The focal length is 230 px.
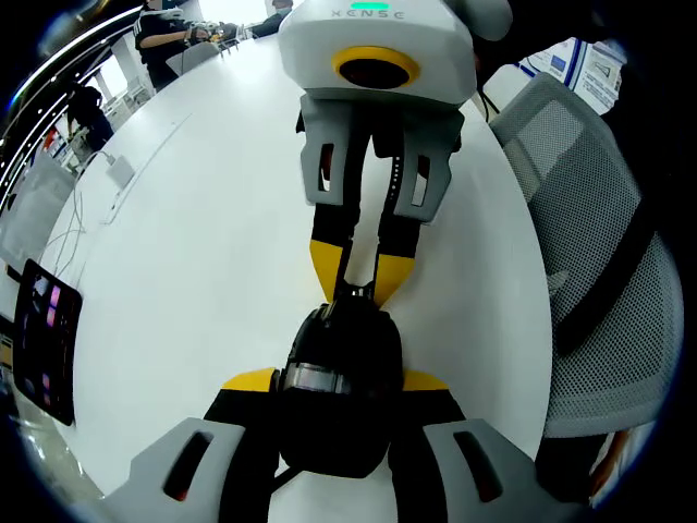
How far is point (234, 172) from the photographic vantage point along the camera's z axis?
9.28 inches

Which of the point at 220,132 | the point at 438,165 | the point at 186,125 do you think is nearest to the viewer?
the point at 438,165

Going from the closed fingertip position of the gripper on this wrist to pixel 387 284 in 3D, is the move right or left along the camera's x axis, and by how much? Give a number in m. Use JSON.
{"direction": "right", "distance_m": 0.025}

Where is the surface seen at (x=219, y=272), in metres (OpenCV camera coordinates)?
(-0.108, 0.007, 0.183)

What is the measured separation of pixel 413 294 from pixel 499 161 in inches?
9.39

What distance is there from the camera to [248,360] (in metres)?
0.154

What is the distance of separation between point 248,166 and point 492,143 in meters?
0.343

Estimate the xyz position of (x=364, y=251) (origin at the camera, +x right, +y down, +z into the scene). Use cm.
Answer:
(1.8, -1.2, 19.0)

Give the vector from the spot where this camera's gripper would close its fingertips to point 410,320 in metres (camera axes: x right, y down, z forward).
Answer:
(0.048, -0.016, 0.052)

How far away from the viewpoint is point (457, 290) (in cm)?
17.5

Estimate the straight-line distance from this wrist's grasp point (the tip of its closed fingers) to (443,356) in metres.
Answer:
0.085

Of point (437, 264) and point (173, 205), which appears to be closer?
point (437, 264)

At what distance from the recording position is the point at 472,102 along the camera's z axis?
1.015ft

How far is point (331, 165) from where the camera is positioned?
0.117 m

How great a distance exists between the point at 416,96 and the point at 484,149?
262 millimetres

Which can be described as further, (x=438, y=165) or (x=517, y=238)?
(x=517, y=238)

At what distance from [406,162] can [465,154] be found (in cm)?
20.4

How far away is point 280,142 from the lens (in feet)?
0.838

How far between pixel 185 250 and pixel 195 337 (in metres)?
0.091

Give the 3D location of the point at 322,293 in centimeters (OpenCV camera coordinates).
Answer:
(-1.5, 2.2, 17.6)

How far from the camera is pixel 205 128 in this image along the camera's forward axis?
0.300 meters

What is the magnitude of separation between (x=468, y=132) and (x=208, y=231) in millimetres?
368

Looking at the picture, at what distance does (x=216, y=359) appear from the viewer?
151 millimetres

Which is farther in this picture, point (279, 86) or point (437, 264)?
point (279, 86)

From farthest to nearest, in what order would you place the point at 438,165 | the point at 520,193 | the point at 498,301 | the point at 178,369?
the point at 520,193, the point at 498,301, the point at 178,369, the point at 438,165

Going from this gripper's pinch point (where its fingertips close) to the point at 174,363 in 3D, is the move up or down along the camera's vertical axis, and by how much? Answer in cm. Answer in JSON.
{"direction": "down", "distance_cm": 2.6}

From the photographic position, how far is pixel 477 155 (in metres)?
0.243
